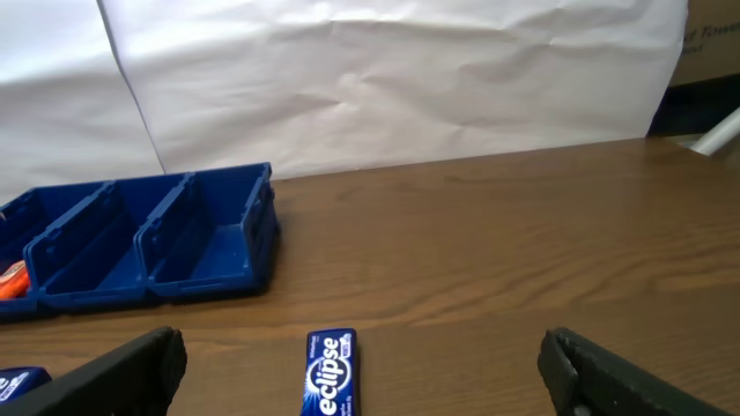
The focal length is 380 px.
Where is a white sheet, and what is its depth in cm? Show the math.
Pixel: (393, 81)
Endpoints: (135, 89), (665, 89)
Size in pixels = 665 - 135 = 530 px
Real size: about 80.0 cm
Distance = focal length * real size / size in pixels = 380 * 80.0 / 530 = 57.4 cm
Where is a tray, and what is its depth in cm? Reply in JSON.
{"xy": [152, 236], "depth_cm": 35.4}
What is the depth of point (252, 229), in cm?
36.5
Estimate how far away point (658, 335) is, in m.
0.29
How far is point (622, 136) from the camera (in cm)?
63.3
